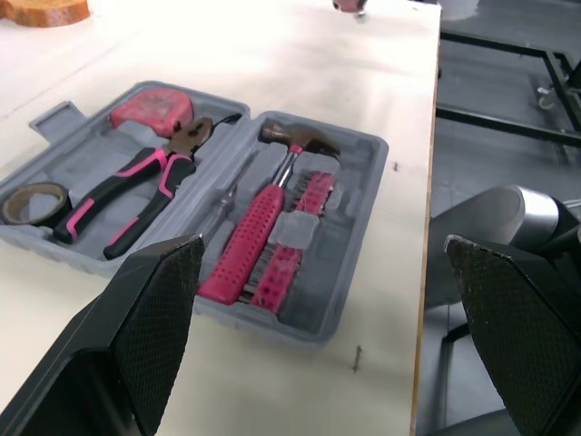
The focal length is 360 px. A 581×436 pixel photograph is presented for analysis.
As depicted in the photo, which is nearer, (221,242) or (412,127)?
(221,242)

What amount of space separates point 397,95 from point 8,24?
50.8 centimetres

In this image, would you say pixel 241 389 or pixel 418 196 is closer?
pixel 241 389

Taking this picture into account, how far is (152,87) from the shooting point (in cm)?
34.1

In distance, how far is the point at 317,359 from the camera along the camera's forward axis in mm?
193

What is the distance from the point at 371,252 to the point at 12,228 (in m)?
0.234

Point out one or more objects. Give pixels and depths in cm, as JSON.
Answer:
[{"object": "tape roll", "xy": [34, 202], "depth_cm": 24.4}]

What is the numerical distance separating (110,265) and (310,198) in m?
0.137

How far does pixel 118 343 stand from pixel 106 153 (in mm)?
267

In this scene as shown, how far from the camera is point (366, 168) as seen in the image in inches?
11.43

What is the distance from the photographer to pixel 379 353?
19.8cm

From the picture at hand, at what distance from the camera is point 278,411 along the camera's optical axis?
173 mm

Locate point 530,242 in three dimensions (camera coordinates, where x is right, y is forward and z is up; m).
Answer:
(0.244, 0.359, -0.024)

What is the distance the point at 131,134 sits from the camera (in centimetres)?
29.8

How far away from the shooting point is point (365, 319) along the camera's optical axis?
212mm

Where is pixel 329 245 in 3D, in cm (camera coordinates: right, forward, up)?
(2.5, 23.6, -1.8)

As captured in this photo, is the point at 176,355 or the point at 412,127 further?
the point at 412,127

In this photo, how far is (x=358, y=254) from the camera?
229mm
